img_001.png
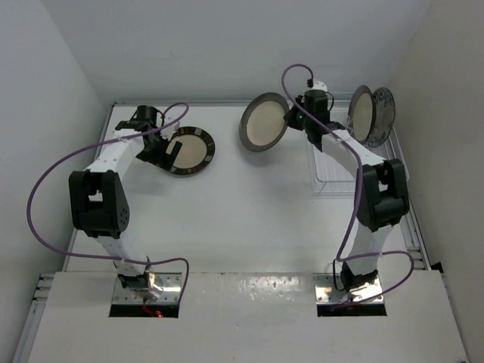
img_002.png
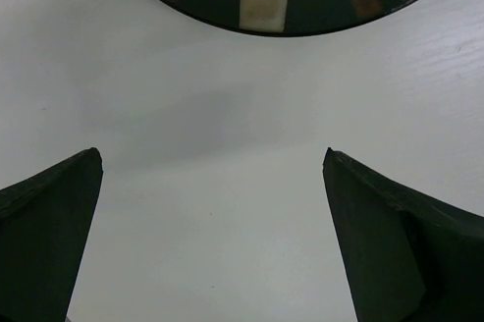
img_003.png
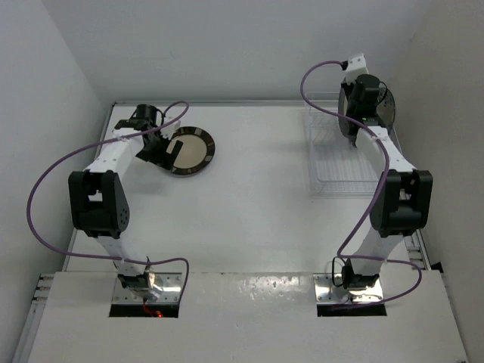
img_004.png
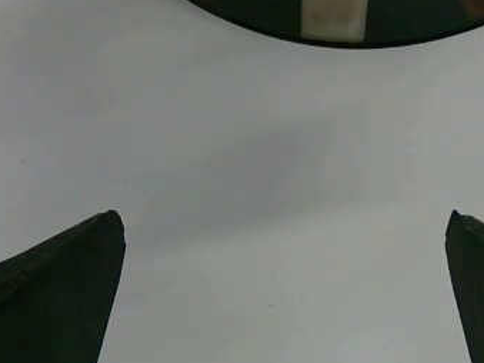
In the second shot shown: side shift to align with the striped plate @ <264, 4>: right by 2.6cm
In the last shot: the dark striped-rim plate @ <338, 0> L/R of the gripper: right
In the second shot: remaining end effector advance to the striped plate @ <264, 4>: 8.4cm
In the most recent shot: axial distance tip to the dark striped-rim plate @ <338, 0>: 8.8cm
